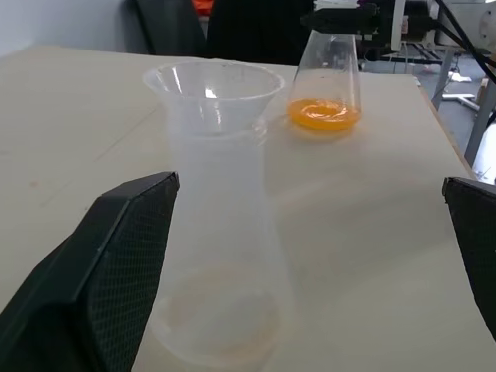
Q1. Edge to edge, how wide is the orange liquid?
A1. 1.4 in.

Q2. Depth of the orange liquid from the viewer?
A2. 18.2 in.

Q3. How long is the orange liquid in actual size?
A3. 3.3 in.

